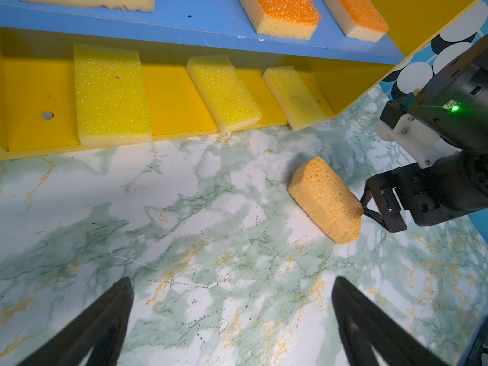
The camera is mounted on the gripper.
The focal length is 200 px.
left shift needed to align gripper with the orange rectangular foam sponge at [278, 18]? No.
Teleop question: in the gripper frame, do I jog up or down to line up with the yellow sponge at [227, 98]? Up.
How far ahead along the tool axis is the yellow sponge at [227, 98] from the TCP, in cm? Around 24.7 cm.
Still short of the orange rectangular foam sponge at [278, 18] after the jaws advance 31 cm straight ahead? No.
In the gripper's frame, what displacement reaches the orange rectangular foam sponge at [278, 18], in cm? 4.3 cm to the right / 11.8 cm up / 14.9 cm forward.
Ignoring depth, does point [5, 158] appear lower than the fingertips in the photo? No.
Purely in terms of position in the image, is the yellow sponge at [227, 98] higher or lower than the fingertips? Higher.
